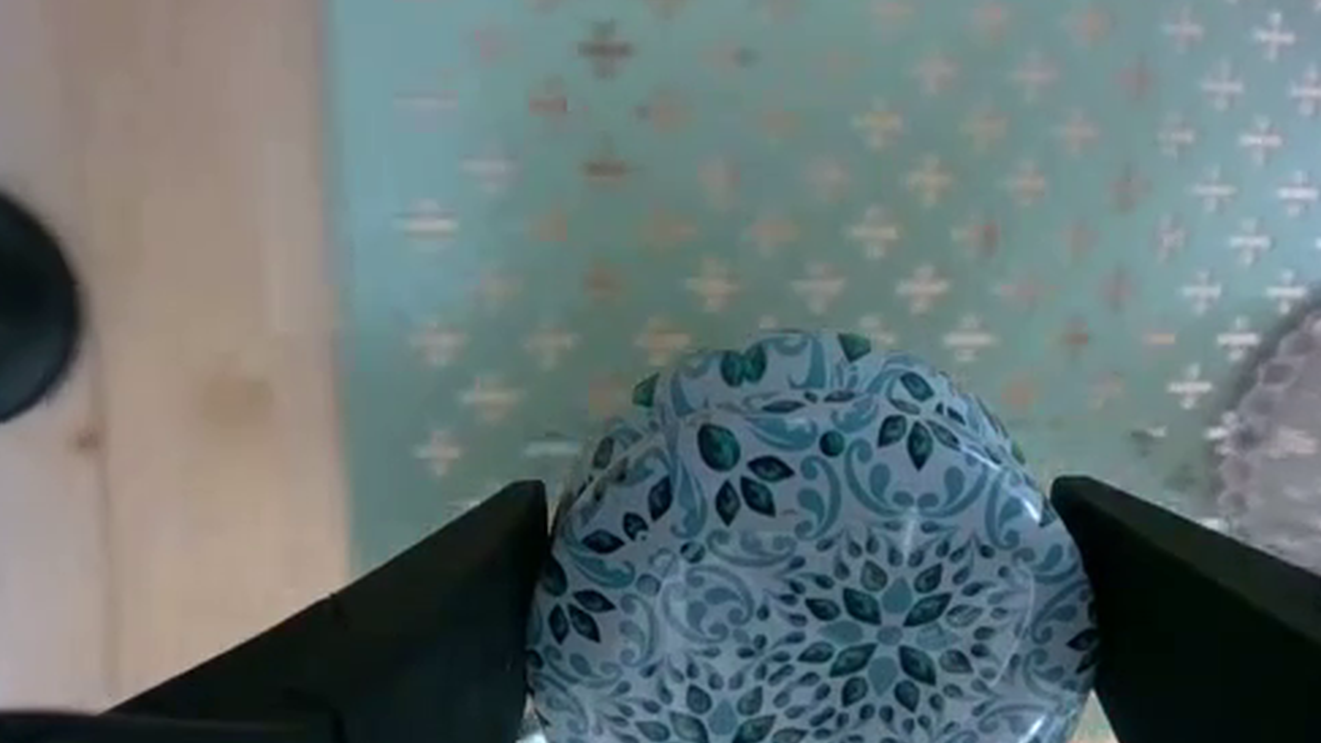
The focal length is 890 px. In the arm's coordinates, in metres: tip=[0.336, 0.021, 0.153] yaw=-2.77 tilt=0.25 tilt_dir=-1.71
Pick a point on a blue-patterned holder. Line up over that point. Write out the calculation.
Blue-patterned holder: pixel (806, 603)
Where the gripper would land: (822, 529)
Gap right in the image ≈ -0.006 m
Gap up in the image ≈ -0.001 m
Image right, in the arm's axes = (cos(yaw), sin(yaw)) = (cos(-2.77), sin(-2.77)) = (-0.932, -0.363)
Image up, in the arm's axes = (-sin(yaw), cos(yaw)) = (0.363, -0.932)
Move = gap right · image right + gap up · image up = -0.006 · (-0.932, -0.363) + (-0.001) · (0.363, -0.932) = (0.005, 0.003) m
New position = tip + move = (0.336, 0.021) + (0.005, 0.003) = (0.341, 0.024) m
Distance to move = √(0.005² + 0.003²) = 0.006 m
Already lined up (within 0.02 m)? 0.006 < 0.02, so yes
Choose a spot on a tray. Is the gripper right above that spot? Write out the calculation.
Tray: pixel (684, 139)
Where the gripper would land: (822, 529)
Gap right in the image ≈ -0.015 m
Gap up in the image ≈ 0.049 m
Image right, in the arm's axes = (cos(yaw), sin(yaw)) = (cos(-2.77), sin(-2.77)) = (-0.932, -0.363)
Image up, in the arm's axes = (-sin(yaw), cos(yaw)) = (0.363, -0.932)
Move = gap right · image right + gap up · image up = -0.015 · (-0.932, -0.363) + 0.049 · (0.363, -0.932) = (0.032, -0.040) m
New position = tip + move = (0.336, 0.021) + (0.032, -0.040) = (0.368, -0.019) m
Distance to move = √(0.032² + (-0.040)²) = 0.051 m
Lined up (within 0.02 m)? 0.051 ≥ 0.02, so no
